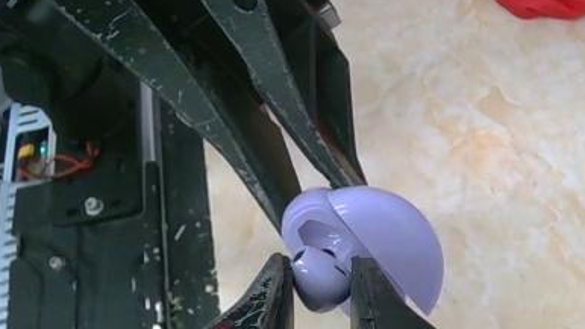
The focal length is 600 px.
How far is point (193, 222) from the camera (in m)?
0.47
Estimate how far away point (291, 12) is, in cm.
22.0
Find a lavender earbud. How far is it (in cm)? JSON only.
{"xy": [332, 226], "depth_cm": 16.9}
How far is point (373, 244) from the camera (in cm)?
16.6
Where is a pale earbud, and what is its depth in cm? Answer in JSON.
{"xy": [322, 282], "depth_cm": 14.8}
